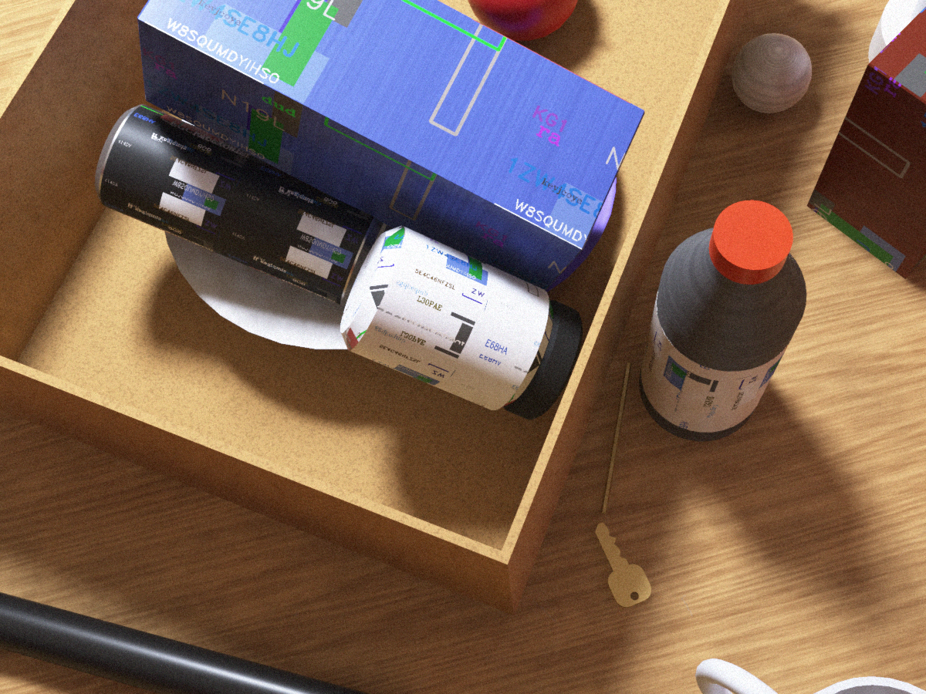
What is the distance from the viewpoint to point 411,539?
0.481 meters

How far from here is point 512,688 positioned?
0.547 metres

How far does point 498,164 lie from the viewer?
1.622 ft

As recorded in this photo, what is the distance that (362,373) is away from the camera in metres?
0.609

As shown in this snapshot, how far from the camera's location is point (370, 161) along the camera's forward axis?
1.651 feet

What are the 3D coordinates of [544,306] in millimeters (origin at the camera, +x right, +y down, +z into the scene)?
(36, -18, 518)

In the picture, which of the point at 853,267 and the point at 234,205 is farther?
the point at 853,267

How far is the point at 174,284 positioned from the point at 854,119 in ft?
1.182

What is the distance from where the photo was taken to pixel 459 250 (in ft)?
1.793

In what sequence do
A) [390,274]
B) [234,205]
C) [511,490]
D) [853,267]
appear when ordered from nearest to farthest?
[390,274] < [234,205] < [511,490] < [853,267]

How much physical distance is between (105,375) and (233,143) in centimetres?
15.4

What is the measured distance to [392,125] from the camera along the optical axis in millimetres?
489

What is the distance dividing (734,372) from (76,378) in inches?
13.50

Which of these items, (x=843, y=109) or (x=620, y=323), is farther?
(x=843, y=109)

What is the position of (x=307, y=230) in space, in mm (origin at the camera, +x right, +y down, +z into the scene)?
(-73, -55, 545)

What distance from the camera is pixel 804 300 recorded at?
19.12 inches

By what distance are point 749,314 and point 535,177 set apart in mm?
107
